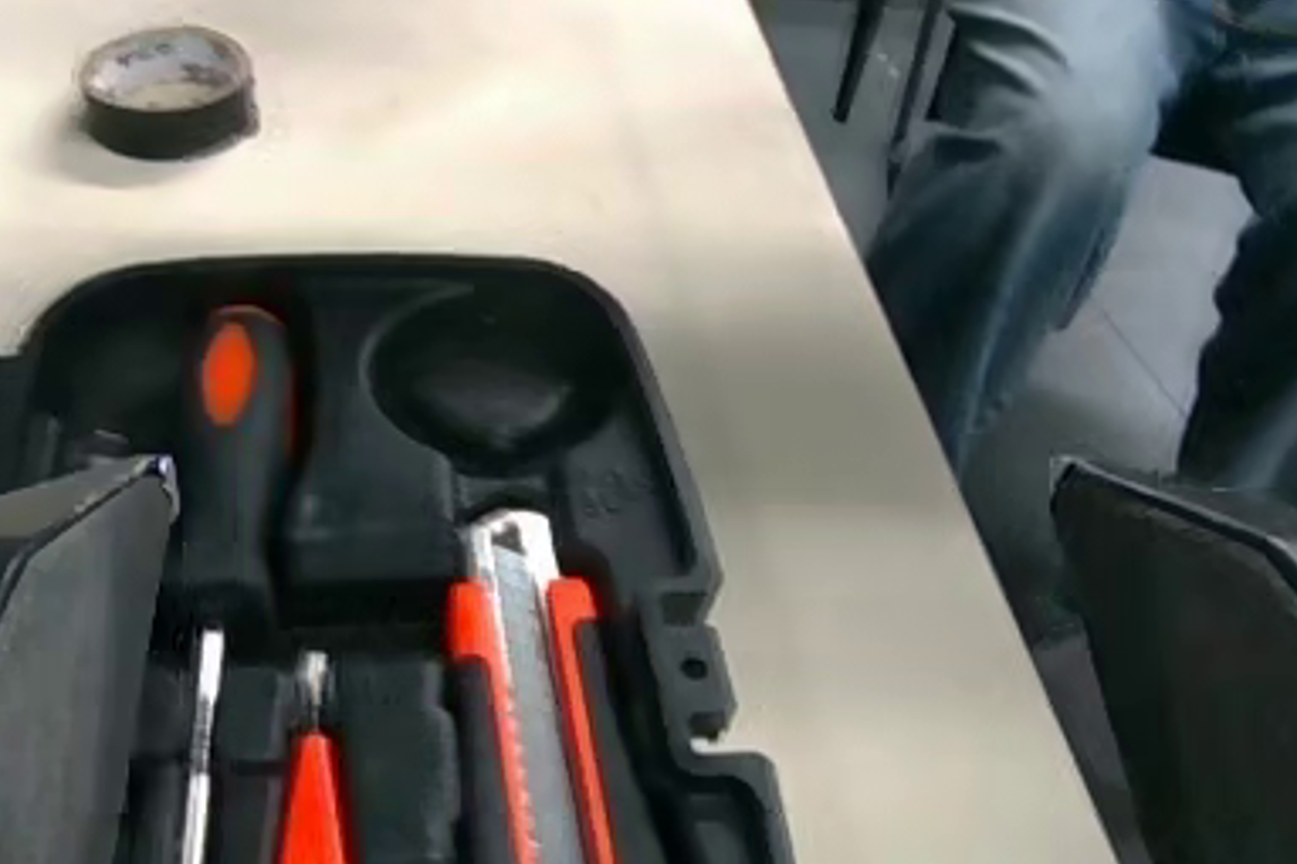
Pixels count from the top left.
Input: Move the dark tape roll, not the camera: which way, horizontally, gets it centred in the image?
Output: right
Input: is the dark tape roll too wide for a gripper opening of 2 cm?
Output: Yes
